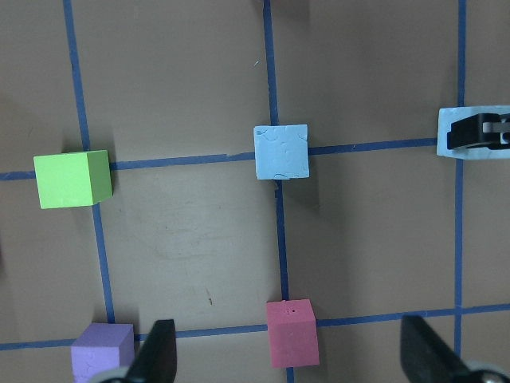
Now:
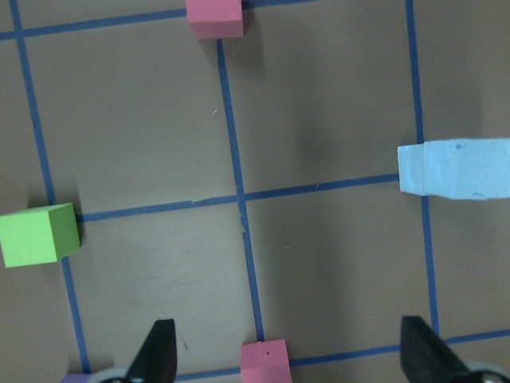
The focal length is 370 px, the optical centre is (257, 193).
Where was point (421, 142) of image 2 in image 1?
[462, 105]
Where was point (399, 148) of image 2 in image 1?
[441, 110]
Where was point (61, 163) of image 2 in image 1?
[97, 109]
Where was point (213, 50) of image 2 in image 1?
out of view
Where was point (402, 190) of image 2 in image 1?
[439, 154]
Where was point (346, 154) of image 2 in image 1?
[385, 115]
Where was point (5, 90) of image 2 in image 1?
[43, 30]
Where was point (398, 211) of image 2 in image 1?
[434, 177]
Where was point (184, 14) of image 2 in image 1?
out of view
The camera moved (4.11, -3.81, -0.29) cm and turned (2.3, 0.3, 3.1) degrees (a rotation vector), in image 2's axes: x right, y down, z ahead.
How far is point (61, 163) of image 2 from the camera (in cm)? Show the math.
In image 1: (97, 109)
Lens distortion: small
Corrected for the turn = (97, 109) rotated by (-2.3, -0.3, -3.1) degrees = (92, 133)
Parallax in x = 92 - 61 = 31 px
Pixels from centre = 92 - 257 = -165 px
Depth = (focal length * move right - pixels from centre * move ahead) / parallax = (370 * 4.11 - (-165) * (-0.29)) / 31 = (1520.7 - 47.85) / 31 = 1472.85 / 31 = 47.5 cm
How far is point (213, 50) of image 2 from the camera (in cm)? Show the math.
In image 1: out of view, so can't triangulate
Depth ≈ 46.4 cm
